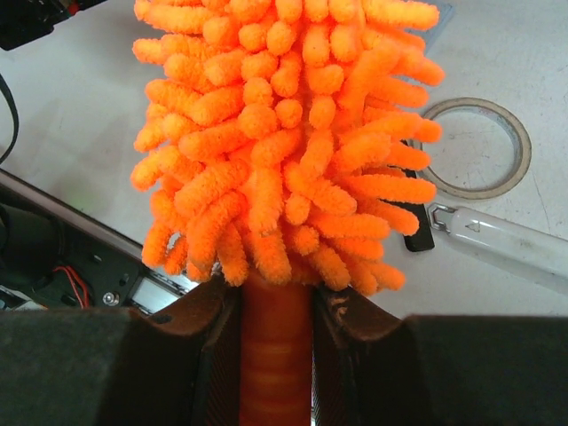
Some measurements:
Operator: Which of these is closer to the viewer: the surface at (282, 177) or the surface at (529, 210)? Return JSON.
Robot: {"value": "surface at (282, 177)"}
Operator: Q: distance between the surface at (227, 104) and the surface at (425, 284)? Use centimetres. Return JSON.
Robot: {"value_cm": 23.9}
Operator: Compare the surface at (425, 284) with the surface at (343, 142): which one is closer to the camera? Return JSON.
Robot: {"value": "surface at (343, 142)"}
